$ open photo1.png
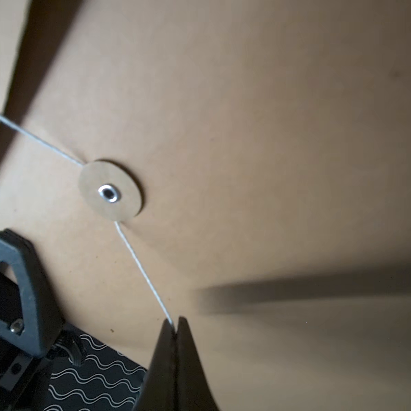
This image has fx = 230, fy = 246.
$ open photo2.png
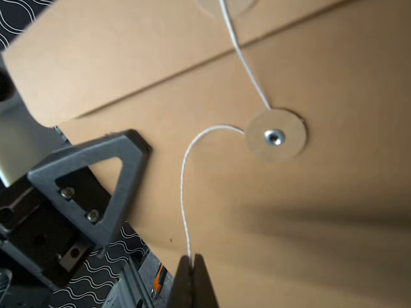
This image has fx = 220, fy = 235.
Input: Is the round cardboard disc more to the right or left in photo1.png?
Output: left
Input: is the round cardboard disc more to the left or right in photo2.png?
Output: right
